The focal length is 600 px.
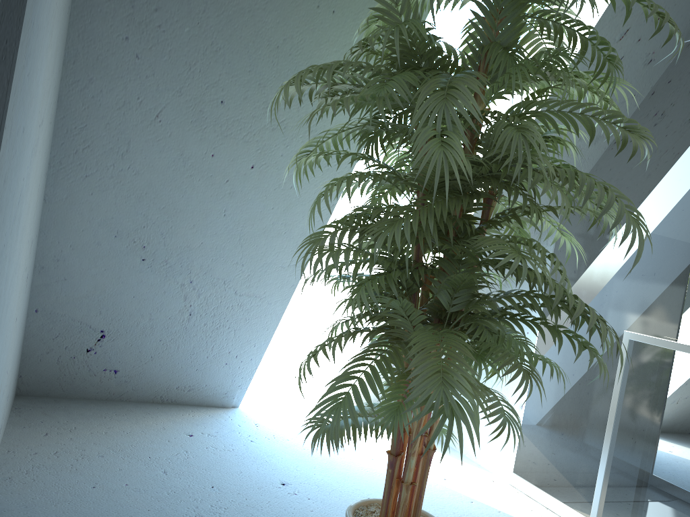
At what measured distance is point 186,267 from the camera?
262 centimetres

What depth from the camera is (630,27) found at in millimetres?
2333

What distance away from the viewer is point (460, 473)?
294cm

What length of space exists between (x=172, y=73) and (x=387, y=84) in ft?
2.82

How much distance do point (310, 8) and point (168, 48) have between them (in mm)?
491

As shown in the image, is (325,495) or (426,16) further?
(325,495)

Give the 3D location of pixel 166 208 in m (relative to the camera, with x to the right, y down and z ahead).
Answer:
(-0.72, -0.20, 2.40)

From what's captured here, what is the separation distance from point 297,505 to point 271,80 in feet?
5.15

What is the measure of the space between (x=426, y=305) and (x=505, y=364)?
0.30 meters

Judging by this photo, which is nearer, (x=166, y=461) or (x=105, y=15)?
(x=105, y=15)

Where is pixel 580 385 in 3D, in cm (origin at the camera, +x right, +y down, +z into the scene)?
(103, 56, 262)

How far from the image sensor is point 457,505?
2.52 m

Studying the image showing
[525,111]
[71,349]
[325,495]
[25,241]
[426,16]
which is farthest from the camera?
[71,349]

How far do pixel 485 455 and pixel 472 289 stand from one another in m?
1.87

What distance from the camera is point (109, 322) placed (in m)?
2.73

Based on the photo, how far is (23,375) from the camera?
2.83m

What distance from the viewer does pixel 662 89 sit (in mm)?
2490

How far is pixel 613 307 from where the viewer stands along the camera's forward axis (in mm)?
2535

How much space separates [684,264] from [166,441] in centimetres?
226

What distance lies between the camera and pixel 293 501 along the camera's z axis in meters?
2.27

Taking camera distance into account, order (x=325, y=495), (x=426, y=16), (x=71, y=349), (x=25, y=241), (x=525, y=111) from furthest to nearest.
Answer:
(x=71, y=349), (x=325, y=495), (x=426, y=16), (x=25, y=241), (x=525, y=111)

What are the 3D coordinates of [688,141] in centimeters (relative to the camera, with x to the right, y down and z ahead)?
(135, -46, 234)

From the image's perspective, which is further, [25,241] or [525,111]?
[25,241]
